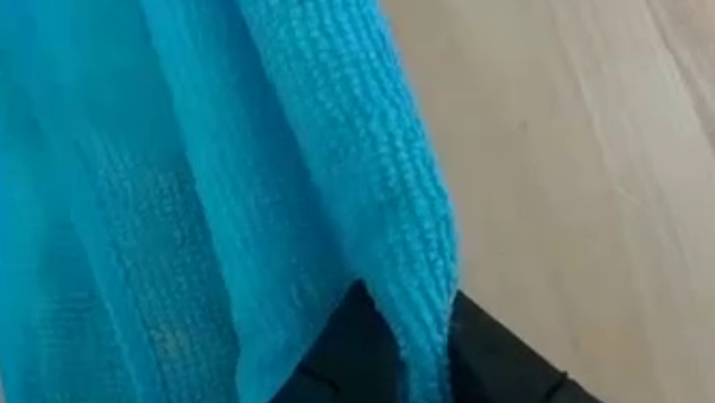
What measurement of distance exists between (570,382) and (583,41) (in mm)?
89

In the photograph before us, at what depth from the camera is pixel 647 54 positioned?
0.144 m

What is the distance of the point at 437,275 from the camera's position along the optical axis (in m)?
0.096

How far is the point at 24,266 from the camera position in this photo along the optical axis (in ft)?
0.365

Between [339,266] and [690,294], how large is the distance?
0.237ft

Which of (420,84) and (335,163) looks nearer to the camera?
(335,163)

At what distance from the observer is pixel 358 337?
0.274 ft

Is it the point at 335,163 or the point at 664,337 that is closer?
the point at 335,163

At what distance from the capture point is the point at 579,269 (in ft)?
0.425

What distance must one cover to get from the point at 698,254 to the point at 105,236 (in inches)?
4.35

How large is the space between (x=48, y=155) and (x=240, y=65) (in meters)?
0.036

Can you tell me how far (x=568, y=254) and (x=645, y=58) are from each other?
0.151 feet

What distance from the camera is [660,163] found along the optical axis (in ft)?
0.454

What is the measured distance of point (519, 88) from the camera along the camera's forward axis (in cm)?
13.6

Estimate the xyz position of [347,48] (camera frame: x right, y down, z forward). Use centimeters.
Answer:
(-0.2, -2.4, 10.8)

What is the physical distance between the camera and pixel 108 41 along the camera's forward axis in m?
0.123

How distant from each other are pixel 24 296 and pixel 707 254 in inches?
4.91

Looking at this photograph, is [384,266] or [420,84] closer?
[384,266]

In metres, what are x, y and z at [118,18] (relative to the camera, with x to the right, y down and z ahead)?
(-0.043, -0.033, 0.124)

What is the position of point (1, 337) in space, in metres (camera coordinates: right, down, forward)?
(-0.056, 0.021, 0.108)

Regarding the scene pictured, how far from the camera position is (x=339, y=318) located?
9.2cm
